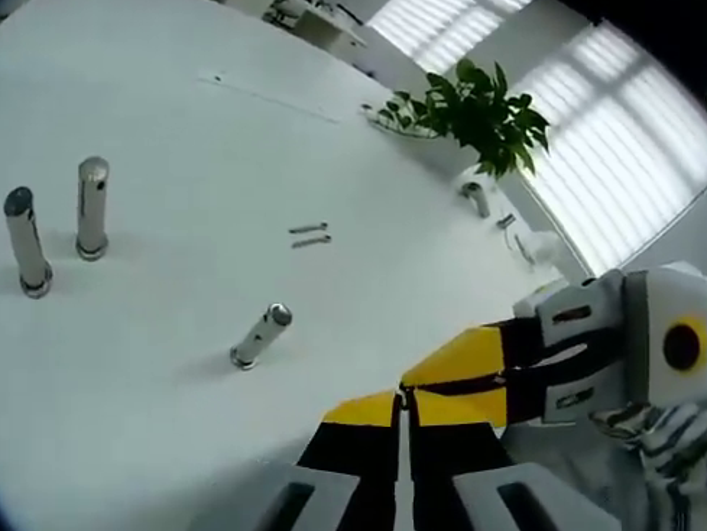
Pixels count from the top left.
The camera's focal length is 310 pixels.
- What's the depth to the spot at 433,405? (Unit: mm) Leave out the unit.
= 94
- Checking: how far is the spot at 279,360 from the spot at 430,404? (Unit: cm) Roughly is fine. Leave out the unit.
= 14
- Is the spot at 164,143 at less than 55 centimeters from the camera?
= yes
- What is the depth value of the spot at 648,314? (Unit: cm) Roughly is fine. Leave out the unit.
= 9
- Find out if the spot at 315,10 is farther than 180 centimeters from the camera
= yes
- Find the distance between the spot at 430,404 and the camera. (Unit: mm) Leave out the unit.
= 95
